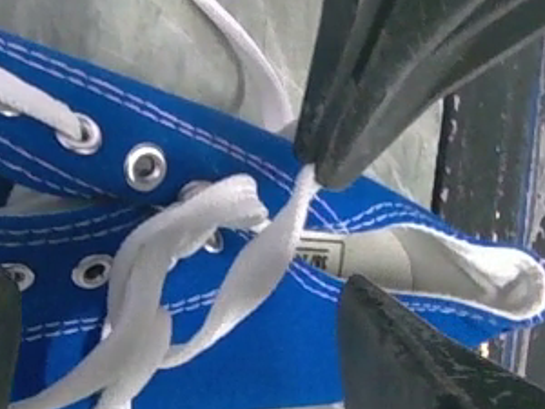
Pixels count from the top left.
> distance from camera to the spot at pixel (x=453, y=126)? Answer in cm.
The spot at pixel (x=453, y=126) sits about 33.2 cm away.
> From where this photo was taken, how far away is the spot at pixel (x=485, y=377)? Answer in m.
It's roughly 0.098 m from the lens.
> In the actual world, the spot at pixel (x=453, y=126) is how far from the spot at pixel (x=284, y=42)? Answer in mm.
101 mm
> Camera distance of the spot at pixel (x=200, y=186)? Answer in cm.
The depth is 16.5 cm.
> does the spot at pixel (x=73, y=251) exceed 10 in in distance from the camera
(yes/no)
no
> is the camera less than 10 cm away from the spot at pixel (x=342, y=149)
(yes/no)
no
